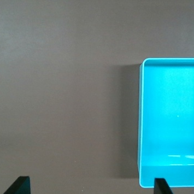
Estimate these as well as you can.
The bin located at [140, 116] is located 16.2 inches from the end effector's fingertips.
